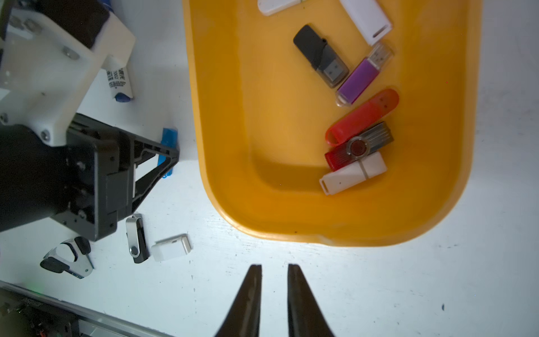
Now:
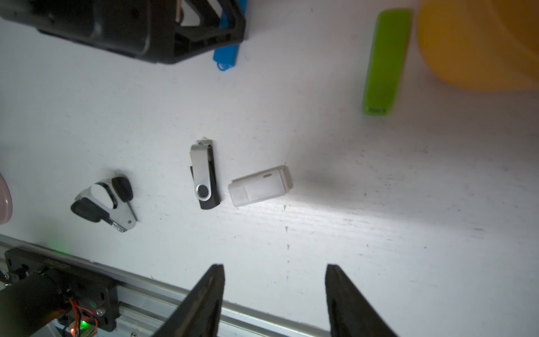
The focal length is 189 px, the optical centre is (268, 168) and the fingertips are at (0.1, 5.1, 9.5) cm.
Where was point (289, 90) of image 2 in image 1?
[185, 186]
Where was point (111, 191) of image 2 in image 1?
[73, 247]
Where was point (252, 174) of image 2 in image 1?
[167, 239]
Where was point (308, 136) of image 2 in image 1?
[198, 216]
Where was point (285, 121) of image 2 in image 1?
[184, 205]
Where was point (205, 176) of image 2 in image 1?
[135, 240]
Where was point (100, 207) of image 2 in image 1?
[62, 262]
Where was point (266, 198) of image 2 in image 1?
[175, 257]
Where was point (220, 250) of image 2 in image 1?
[150, 292]
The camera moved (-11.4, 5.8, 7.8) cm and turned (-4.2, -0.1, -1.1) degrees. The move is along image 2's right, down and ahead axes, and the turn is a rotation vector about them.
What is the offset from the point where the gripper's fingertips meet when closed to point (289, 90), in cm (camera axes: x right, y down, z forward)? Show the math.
Match in image 1: (185, 186)
Lens distortion: small
Corrected for the turn = (185, 186) rotated by (4.2, 0.1, 1.1) degrees = (186, 171)
Parallax in x = 186 - 289 = -103 px
Pixels from centre = 186 - 268 = -82 px
Depth = (focal length × move right - pixels from centre × move ahead) / parallax = (189 × (-11.4) - (-82) × 7.8) / (-103) = (-2154.6 - (-639.6)) / (-103) = -1515 / (-103) = 14.7 cm
Right of the camera ≈ 1.7 cm
Down from the camera ≈ -5.6 cm
Offset = (right, down, depth) - fingertips = (1.7, -5.6, 14.7) - (0.1, 5.1, 9.5) = (1.6, -10.7, 5.2) cm
Between the fingers? no
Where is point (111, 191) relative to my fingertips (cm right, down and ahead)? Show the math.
Match in image 1: (73, 247)
Lens distortion: small, but non-square pixels can throw off triangulation
Estimated depth ≈ 18.6 cm
Right of the camera ≈ -15.5 cm
Down from the camera ≈ 2.1 cm
Offset = (right, down, depth) - fingertips = (-15.5, 2.1, 18.6) - (0.1, 5.1, 9.5) = (-15.6, -3.0, 9.1) cm
Between the fingers? no
